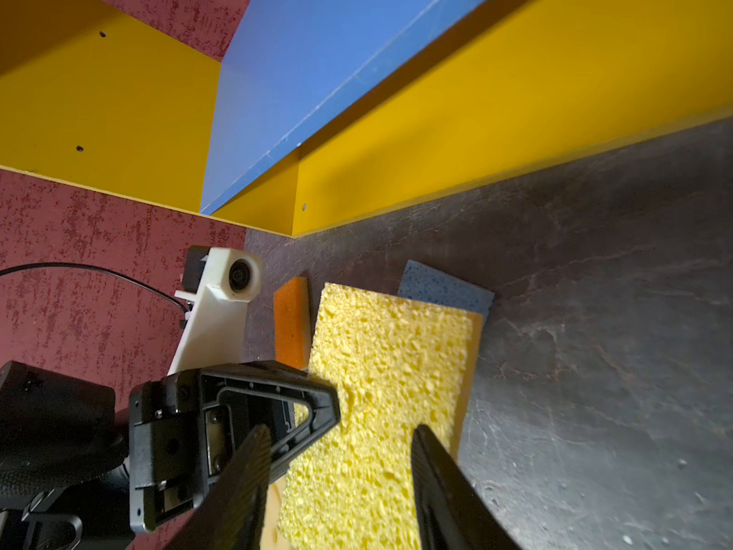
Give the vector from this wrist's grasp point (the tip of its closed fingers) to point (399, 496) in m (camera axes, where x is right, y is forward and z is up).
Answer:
(0.022, 0.032, -0.034)

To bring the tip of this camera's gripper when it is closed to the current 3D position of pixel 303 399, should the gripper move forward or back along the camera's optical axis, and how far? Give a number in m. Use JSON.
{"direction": "forward", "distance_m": 0.055}

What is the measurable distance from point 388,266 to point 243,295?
0.503 feet

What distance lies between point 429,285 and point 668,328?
0.437 ft

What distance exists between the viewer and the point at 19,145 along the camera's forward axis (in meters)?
0.265

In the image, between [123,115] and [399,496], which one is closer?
[399,496]

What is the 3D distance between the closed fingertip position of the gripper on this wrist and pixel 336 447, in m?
0.055

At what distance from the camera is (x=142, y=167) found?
0.336m

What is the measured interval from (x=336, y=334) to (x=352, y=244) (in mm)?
218

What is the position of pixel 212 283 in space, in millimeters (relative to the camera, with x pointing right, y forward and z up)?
(-98, 187, -5)

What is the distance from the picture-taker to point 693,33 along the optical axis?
16.2 cm

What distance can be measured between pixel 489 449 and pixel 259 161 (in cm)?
24.9

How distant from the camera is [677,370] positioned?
162 mm

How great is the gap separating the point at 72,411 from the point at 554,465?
285 mm

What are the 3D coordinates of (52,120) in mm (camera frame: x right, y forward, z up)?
(-327, 284, 150)

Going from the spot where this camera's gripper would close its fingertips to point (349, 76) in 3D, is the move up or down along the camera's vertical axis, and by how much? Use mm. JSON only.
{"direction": "up", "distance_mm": 133}

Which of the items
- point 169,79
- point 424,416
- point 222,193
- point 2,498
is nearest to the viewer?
point 424,416

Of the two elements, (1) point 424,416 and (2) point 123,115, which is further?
(2) point 123,115

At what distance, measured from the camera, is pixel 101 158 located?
1.016 ft

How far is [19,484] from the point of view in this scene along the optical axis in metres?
0.151

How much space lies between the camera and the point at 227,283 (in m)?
0.190

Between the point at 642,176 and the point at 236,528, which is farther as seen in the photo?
the point at 642,176

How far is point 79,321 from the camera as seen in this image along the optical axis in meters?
0.516

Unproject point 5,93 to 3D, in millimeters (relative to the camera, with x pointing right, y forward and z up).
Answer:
(-352, 260, 165)

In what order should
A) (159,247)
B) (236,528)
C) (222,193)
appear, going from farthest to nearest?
(159,247) > (222,193) > (236,528)

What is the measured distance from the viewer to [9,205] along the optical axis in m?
0.456

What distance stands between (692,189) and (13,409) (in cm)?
36.2
